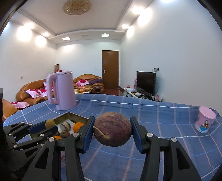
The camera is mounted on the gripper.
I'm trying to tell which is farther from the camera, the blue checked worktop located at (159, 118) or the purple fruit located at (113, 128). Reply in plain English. It would be the blue checked worktop.
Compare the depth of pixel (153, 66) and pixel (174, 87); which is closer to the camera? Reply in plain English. Pixel (174, 87), I think.
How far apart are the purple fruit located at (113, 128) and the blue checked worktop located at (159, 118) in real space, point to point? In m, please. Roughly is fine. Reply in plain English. Roughly 0.3m in a straight line.
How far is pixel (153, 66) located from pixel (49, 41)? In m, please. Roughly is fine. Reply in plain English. About 4.6m, straight-line.
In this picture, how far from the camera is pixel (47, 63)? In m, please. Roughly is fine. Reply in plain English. About 2.9m from the camera.
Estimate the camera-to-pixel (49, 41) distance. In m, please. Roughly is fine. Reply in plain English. That's 2.7m.
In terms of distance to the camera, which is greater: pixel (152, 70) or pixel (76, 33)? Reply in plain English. Pixel (76, 33) lies farther out.
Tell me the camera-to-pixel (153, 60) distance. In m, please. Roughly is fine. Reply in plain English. 1.5m from the camera.
